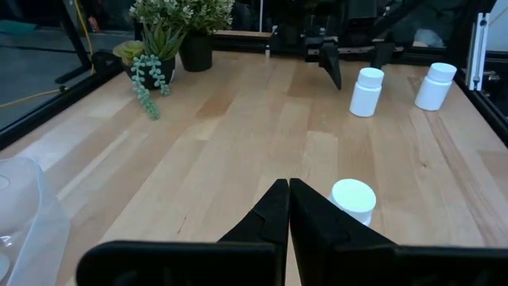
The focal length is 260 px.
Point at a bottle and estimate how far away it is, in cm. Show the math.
Location: (436, 84)
Edges: (424, 80), (448, 92)
Span in pixels = √((448 - 424)² + (92 - 80)²) = 27 px
Real span ≈ 4.3 cm
Depth = focal length · real span / span in pixels = 260 · 4.3 / 27 = 41.4 cm
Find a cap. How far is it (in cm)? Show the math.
Location: (371, 75)
Edges: (358, 74), (381, 80)
Span in pixels = √((381 - 358)² + (80 - 74)²) = 24 px
Real span ≈ 3.5 cm
Depth = focal length · real span / span in pixels = 260 · 3.5 / 24 = 37.9 cm
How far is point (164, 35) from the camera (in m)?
0.458
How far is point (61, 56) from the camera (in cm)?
295.7
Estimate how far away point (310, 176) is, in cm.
32.5
